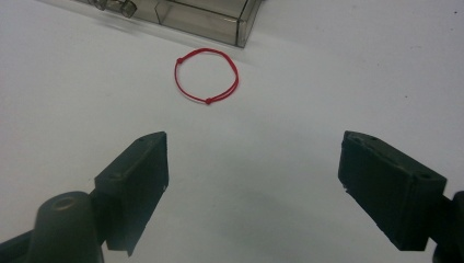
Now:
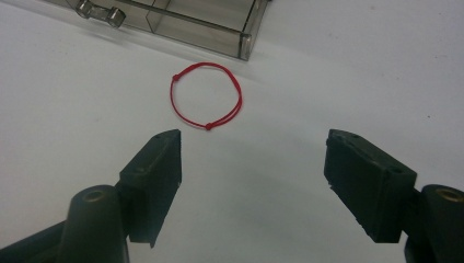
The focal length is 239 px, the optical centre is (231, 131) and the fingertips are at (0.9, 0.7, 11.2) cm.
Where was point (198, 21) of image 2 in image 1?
[200, 10]
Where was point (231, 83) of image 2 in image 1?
[229, 66]
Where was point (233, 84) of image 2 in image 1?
[230, 67]
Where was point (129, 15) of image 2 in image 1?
[140, 9]
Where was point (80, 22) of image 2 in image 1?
[96, 15]
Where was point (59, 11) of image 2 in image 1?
[78, 6]
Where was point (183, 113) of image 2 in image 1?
[185, 89]
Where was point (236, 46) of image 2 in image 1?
[234, 35]
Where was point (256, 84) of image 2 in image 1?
[252, 68]
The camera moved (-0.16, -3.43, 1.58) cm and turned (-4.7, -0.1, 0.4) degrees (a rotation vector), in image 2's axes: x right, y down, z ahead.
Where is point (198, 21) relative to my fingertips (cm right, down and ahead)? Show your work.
Same point in image 1: (200, 10)
Lens distortion: small
With the camera's turn undone = (200, 10) rotated by (4.7, 0.1, -0.4) degrees = (198, -15)
Shift in y = -15 - 21 = -36 px
Pixels from centre = -15 - 131 = -146 px
Depth = (focal length * move down - pixels from centre * move ahead) / shift = (239 * (-3.43) - (-146) * 1.58) / (-36) = (-819.77 - (-230.68)) / (-36) = -589.09 / (-36) = 16.4 cm
Right of the camera = (x - centre x) * depth / focal length = (198 - 231) * 16.4 / 239 = -2.3 cm
Down from the camera = (y - centre y) * depth / focal length = (21 - 131) * 16.4 / 239 = -7.5 cm
From the fingertips = (right, down, depth) - fingertips = (-2.3, -7.5, 16.4) - (0.9, 0.7, 11.2) = (-3.2, -8.2, 5.2) cm
Between the fingers? no
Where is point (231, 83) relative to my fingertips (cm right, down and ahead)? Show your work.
Same point in image 1: (229, 66)
Lens distortion: small
With the camera's turn undone = (229, 66) rotated by (4.7, 0.1, -0.4) degrees = (229, 44)
Shift in y = 44 - 83 = -39 px
Pixels from centre = 44 - 131 = -87 px
Depth = (focal length * move down - pixels from centre * move ahead) / shift = (239 * (-3.43) - (-87) * 1.58) / (-39) = (-819.77 - (-137.46)) / (-39) = -682.31 / (-39) = 17.5 cm
Right of the camera = (x - centre x) * depth / focal length = (231 - 231) * 17.5 / 239 = 0.0 cm
Down from the camera = (y - centre y) * depth / focal length = (83 - 131) * 17.5 / 239 = -3.5 cm
From the fingertips = (right, down, depth) - fingertips = (0.0, -3.5, 17.5) - (0.9, 0.7, 11.2) = (-0.9, -4.2, 6.3) cm
Between the fingers? no
